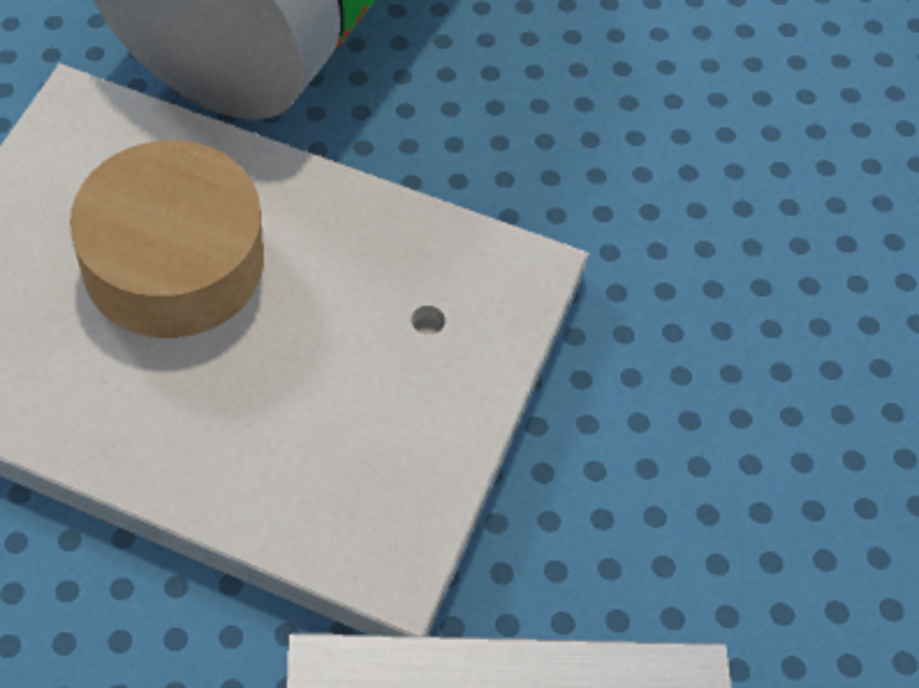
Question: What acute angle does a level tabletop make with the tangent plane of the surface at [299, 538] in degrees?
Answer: 0

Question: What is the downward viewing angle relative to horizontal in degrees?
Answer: 59

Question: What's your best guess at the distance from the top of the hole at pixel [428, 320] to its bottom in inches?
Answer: 0.2

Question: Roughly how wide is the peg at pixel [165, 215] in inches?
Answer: 1.5

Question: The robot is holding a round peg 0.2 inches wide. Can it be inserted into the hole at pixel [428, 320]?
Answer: Yes.

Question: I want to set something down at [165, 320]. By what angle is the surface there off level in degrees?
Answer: 90

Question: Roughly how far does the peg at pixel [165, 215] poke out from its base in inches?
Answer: 0.6

